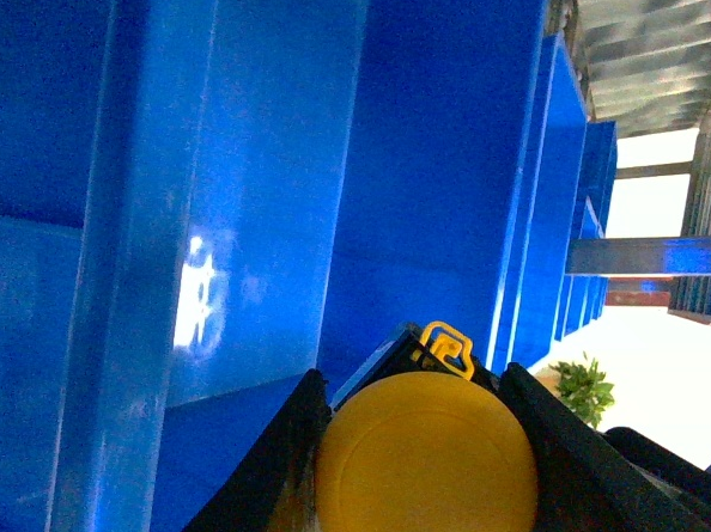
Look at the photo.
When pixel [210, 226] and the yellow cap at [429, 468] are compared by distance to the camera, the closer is the yellow cap at [429, 468].
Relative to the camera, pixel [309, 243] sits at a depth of 46.4 cm.
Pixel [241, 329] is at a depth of 40.1 cm.
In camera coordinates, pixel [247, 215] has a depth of 39.1 cm.
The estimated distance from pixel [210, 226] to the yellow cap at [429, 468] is 31.7 cm.
